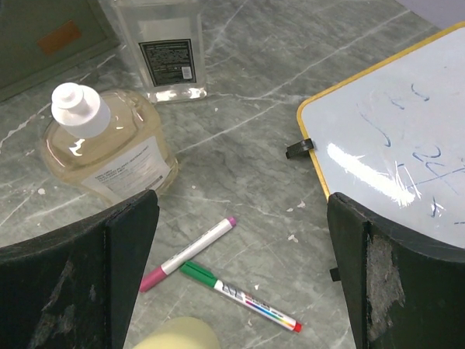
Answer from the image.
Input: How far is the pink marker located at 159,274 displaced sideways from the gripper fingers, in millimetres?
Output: Left by 96 mm.
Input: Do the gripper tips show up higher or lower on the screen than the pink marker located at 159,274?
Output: Higher.
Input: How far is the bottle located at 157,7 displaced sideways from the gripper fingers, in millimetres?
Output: Left by 80 mm.
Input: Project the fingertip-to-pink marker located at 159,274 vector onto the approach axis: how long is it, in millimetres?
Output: Roughly 28 mm.
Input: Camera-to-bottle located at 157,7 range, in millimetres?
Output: Roughly 259 mm.
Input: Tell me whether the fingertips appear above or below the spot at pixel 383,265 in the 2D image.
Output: Above.
